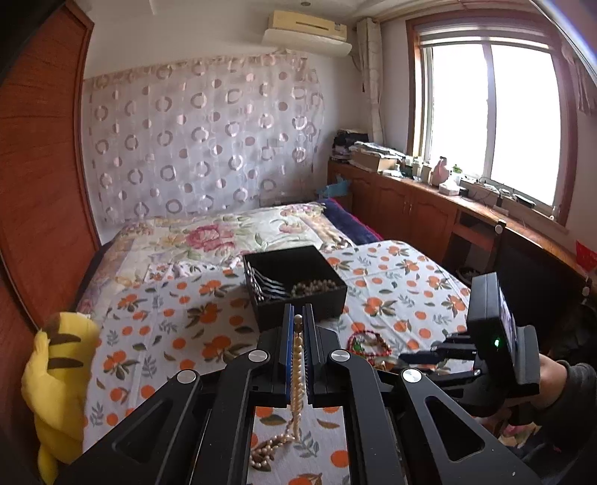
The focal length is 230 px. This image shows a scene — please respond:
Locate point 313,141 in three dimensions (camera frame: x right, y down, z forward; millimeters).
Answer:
(152, -1120, 2106)

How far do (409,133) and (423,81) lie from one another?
561 millimetres

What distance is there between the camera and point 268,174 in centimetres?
212.2

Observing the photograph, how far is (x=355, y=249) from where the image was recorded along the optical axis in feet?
1.71

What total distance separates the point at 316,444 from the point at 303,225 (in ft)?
3.92

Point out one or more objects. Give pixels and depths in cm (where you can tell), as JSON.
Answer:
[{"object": "bead bracelet", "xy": [315, 287]}, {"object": "black box", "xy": [295, 285], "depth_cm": 36.8}, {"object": "pearl necklace", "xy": [297, 369]}, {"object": "orange-print bedspread", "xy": [168, 336], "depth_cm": 28.1}, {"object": "yellow plush toy", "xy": [56, 373]}]

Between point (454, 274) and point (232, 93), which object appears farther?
point (232, 93)

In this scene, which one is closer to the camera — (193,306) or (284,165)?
(193,306)

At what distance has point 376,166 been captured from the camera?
171.3 centimetres

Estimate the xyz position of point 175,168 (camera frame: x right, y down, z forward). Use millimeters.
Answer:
(-1089, -759, 1741)

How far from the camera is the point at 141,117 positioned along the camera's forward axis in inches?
54.01

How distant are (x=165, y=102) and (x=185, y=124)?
0.31m

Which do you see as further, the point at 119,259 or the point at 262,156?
the point at 262,156

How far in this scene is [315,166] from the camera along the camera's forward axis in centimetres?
225.2

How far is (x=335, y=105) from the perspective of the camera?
2002 millimetres

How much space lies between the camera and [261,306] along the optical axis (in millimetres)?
275

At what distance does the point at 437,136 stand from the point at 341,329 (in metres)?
2.08

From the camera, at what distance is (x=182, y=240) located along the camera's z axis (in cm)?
111.5
